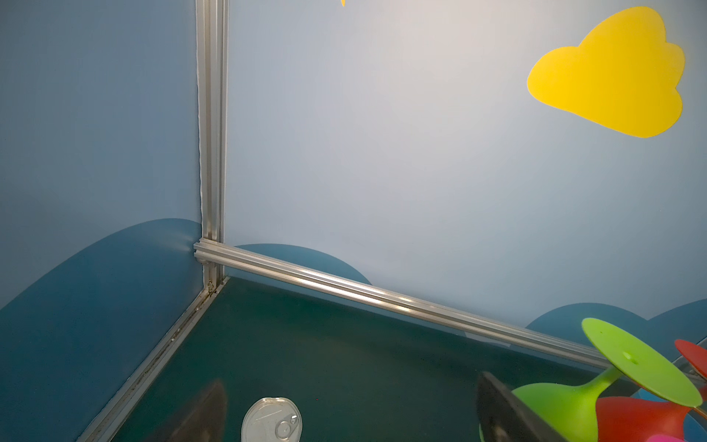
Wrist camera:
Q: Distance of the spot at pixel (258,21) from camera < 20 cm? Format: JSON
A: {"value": false}
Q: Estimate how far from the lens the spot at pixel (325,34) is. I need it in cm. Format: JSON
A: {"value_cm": 36.8}
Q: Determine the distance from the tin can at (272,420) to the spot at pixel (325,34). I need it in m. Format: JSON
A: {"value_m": 0.506}
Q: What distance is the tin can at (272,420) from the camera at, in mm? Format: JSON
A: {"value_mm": 314}
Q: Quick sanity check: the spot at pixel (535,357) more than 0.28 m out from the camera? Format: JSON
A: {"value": true}
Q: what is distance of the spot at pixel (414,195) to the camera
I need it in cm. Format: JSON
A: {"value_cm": 47.2}
